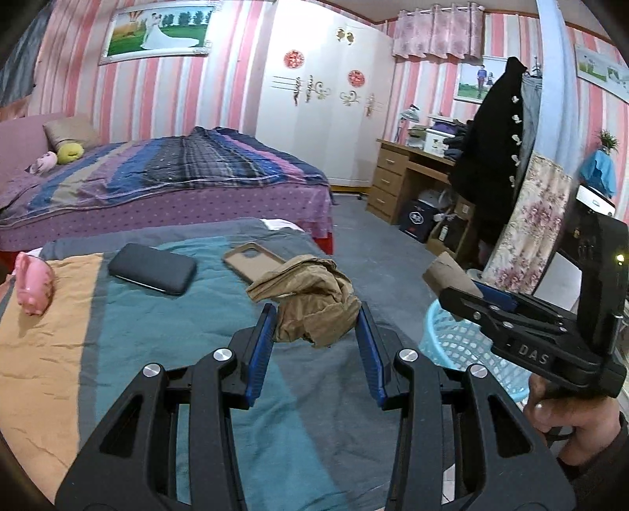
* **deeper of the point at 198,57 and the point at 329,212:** the point at 198,57
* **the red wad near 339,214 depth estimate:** not in this picture
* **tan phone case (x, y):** 251,261
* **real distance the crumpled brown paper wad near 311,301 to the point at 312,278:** 1.2 cm
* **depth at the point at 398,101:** 239.3 cm
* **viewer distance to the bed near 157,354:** 21.6 cm
